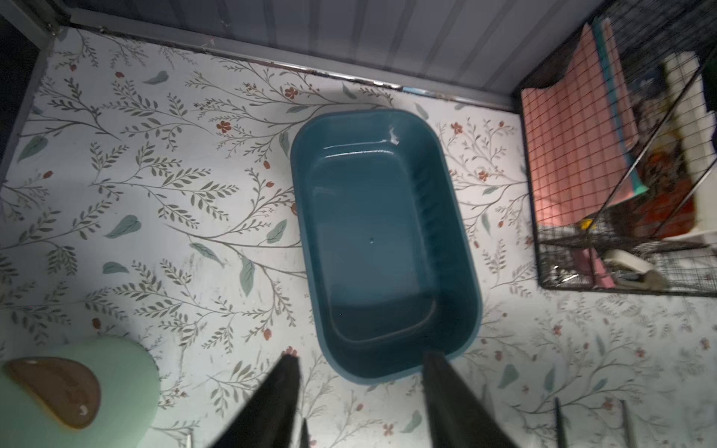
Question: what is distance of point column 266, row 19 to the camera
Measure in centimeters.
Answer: 32.6 cm

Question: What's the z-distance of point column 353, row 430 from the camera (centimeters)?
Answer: 26.0 cm

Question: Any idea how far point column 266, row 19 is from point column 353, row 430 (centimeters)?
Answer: 46.7 cm

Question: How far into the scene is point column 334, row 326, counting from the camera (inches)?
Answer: 10.8 in

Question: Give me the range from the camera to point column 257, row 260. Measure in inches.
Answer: 10.9 in

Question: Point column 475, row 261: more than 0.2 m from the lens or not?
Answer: yes

